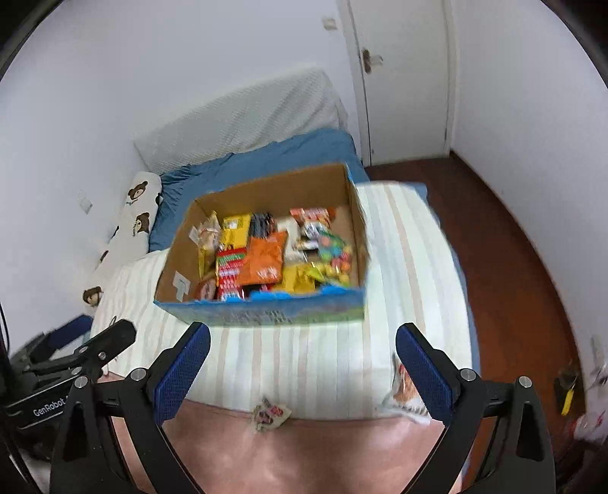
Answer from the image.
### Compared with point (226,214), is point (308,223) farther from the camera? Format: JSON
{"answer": false}

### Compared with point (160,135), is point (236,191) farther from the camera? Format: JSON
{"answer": false}

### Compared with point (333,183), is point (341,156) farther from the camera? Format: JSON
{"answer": true}

